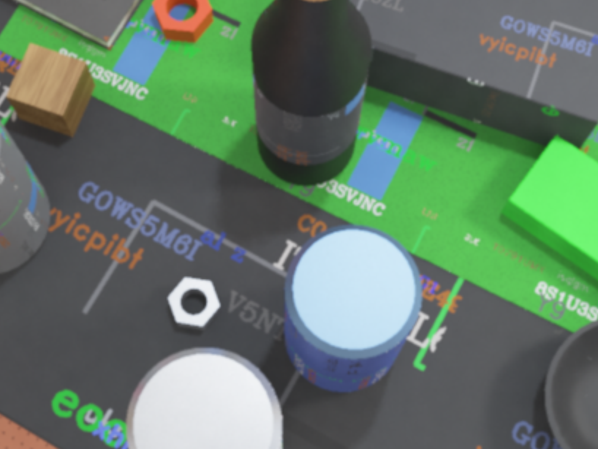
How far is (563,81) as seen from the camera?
66.1cm

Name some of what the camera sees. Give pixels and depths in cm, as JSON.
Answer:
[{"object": "can", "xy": [205, 430], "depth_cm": 55.4}, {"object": "cube", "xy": [51, 89], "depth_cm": 67.8}]

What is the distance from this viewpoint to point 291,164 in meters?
0.67

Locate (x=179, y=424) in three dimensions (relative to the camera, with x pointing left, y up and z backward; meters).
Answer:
(0.057, -0.095, -0.555)

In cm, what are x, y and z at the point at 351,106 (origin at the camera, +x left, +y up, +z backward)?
(-2.7, 6.1, -60.1)

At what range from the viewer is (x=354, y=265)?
1.852 feet

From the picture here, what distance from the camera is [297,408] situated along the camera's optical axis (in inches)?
26.26

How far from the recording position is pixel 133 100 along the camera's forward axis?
28.18 inches

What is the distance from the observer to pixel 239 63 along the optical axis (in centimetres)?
72.3

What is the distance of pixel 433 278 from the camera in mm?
689

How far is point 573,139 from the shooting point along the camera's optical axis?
2.253ft

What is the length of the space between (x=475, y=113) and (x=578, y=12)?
83 mm

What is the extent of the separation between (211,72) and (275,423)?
25.4cm
